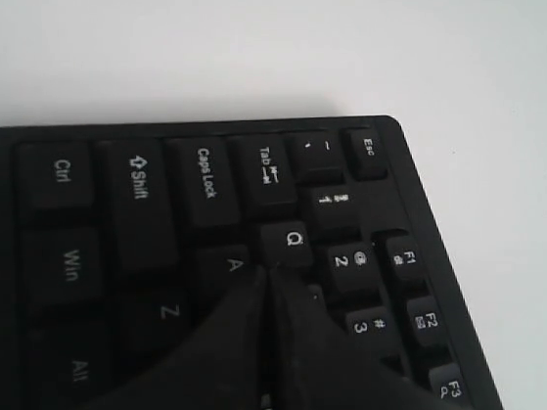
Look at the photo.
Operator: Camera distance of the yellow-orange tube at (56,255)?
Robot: This photo doesn't show any yellow-orange tube.
Operator: Which is closer: point (123,52), point (435,50)?
Robot: Point (123,52).
Operator: Quick one: depth of point (545,66)?
Robot: Approximately 25.9 cm.
Operator: Could you estimate how far the key at (233,265) is from the camera?
Robot: Approximately 12.9 cm.
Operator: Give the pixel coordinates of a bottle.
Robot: This image doesn't seem to have a bottle in it.
